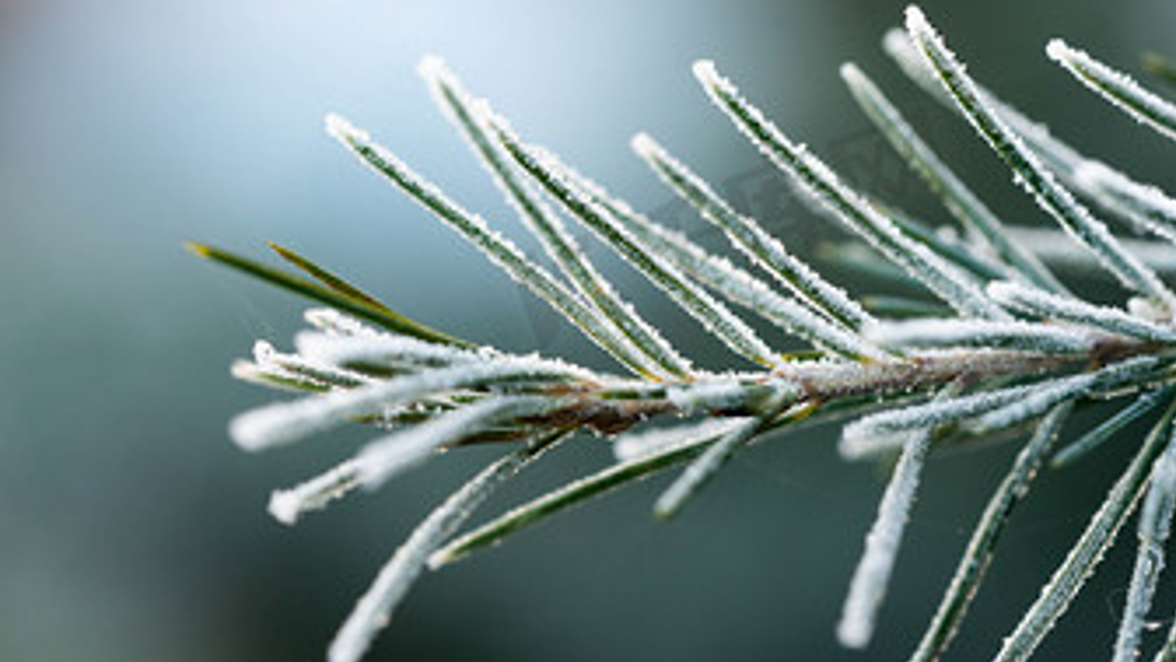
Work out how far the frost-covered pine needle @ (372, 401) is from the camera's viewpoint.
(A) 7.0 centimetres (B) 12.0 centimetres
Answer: B
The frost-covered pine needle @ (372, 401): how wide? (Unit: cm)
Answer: 0.2 centimetres.
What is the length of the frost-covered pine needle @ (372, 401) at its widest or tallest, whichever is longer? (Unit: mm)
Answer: 20 millimetres.
